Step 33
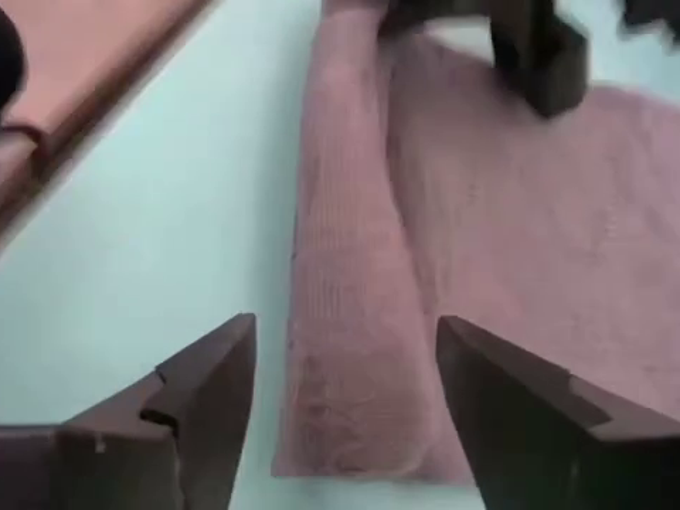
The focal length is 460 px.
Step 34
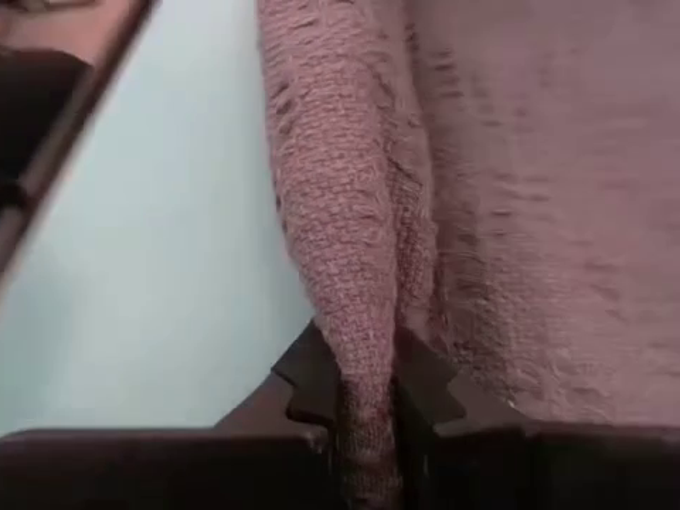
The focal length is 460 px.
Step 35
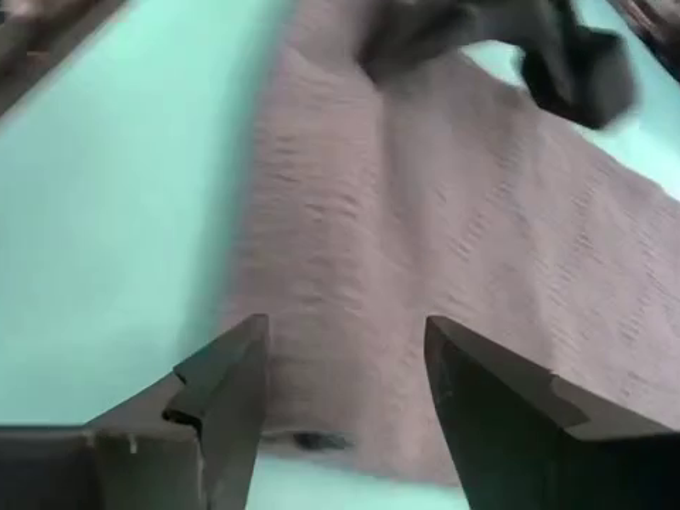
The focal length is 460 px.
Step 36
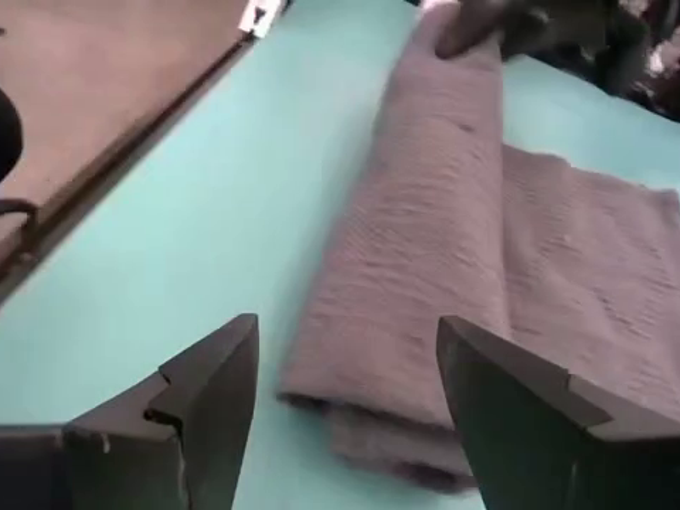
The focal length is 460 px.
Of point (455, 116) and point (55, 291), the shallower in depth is point (55, 291).
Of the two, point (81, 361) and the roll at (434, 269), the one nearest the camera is point (81, 361).
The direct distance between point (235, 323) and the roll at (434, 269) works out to 12 cm.
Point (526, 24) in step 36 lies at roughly 27 cm from the camera.
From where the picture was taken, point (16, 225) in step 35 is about 14 cm away.
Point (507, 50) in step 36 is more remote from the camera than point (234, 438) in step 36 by 20 cm.
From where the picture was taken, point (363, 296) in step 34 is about 8 cm away.
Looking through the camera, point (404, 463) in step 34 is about 8 cm away.
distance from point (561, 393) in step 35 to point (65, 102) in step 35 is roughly 18 cm
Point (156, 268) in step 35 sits 16 cm from the camera.
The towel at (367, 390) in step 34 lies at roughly 8 cm from the camera.
